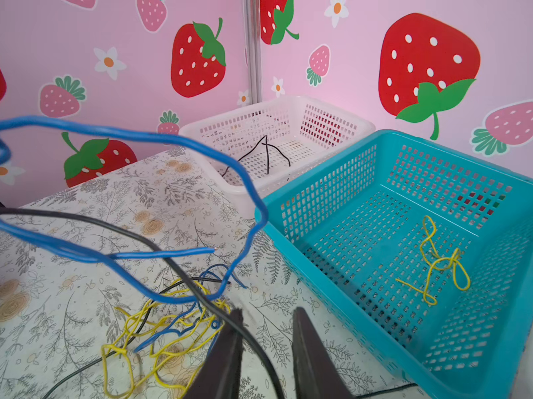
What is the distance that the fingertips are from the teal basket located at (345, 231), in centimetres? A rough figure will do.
33 cm.
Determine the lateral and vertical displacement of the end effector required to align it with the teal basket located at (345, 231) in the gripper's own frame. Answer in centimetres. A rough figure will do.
14 cm right and 14 cm down.
